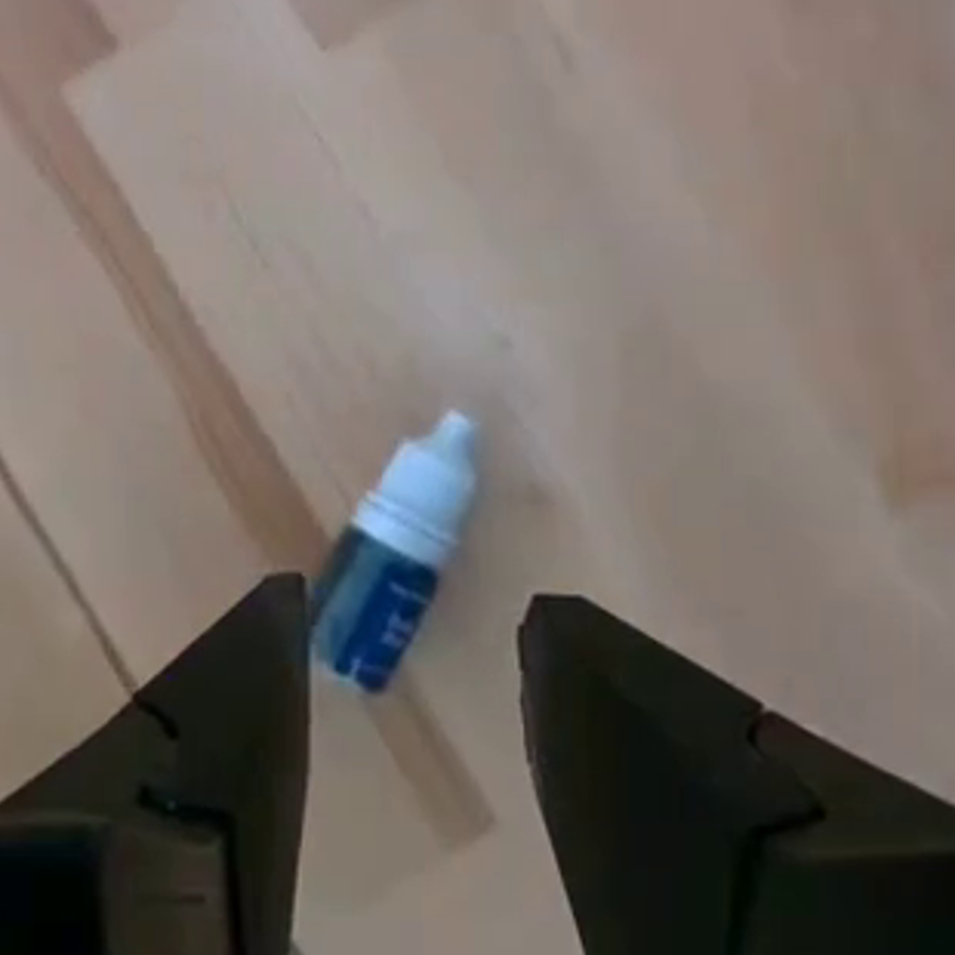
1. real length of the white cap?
2.5 centimetres
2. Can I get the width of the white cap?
1.5 centimetres
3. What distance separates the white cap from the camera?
16.3 centimetres
